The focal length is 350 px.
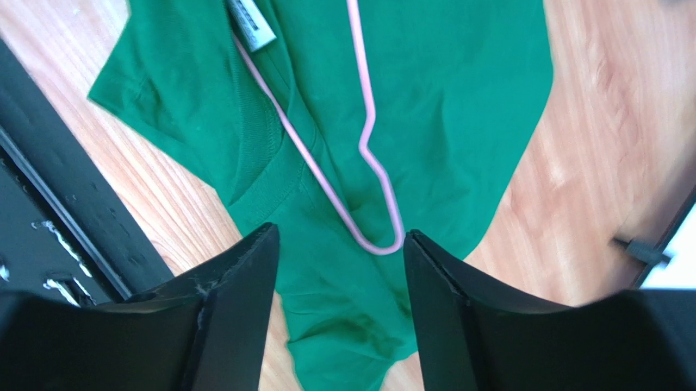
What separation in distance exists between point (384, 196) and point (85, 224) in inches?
7.54

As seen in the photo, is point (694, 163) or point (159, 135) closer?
point (159, 135)

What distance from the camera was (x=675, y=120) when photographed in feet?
1.007

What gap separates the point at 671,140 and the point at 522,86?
0.207 meters

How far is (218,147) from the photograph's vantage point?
20.0 centimetres

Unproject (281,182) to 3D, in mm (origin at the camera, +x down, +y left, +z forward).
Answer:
(-7, 35, 201)

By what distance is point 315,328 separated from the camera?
0.256 meters

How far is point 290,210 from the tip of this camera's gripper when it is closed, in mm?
66

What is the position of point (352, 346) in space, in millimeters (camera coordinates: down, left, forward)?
(109, -6, 250)

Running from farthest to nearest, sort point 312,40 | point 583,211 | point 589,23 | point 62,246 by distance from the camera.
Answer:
point 583,211
point 589,23
point 62,246
point 312,40

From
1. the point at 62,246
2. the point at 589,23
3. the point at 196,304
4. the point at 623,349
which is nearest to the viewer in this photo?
the point at 623,349

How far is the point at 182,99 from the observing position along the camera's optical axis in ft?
0.652

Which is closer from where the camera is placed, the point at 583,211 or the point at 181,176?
the point at 181,176

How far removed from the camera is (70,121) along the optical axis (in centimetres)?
20.0

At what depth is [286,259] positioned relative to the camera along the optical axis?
0.718 ft

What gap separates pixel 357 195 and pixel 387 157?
0.100 ft

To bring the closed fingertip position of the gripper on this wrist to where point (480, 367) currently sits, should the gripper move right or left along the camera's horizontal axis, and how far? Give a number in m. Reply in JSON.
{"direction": "right", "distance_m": 0.027}

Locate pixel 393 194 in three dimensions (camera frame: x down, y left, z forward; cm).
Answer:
(0.0, -3.2, 22.6)

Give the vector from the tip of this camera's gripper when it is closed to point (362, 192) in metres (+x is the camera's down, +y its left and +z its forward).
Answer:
(-0.018, -0.013, 0.074)

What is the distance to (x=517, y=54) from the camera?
20.4 cm

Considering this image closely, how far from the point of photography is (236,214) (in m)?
0.211

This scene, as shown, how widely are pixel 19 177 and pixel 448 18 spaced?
0.852 ft

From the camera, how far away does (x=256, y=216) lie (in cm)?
20.8

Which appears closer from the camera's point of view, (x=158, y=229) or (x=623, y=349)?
(x=623, y=349)

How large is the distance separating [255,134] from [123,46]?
0.298 feet

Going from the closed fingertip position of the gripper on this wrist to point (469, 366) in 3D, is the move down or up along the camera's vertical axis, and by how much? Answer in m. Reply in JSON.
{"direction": "down", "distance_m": 0.018}

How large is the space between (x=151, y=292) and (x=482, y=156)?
0.200 metres
